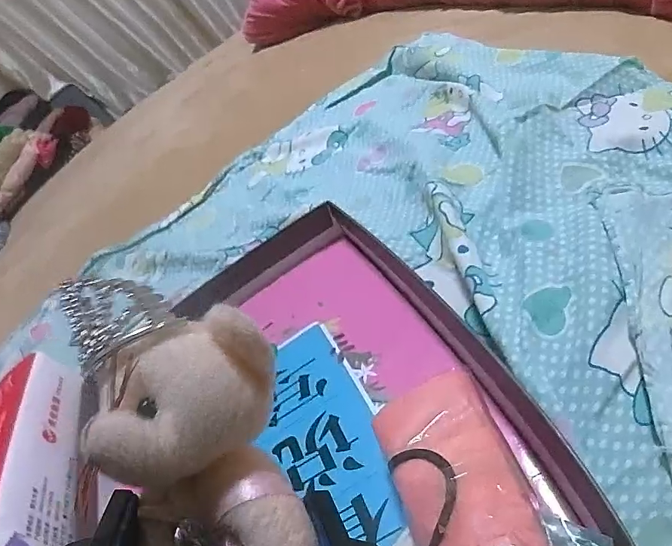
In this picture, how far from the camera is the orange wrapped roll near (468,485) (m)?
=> From the viewpoint of this photo, the orange wrapped roll near (468,485) is 0.125 m away.
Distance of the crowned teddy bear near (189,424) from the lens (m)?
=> The camera's distance to the crowned teddy bear near (189,424) comes out to 0.084 m.
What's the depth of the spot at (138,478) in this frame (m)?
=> In this image, the depth of the spot at (138,478) is roughly 0.081 m.
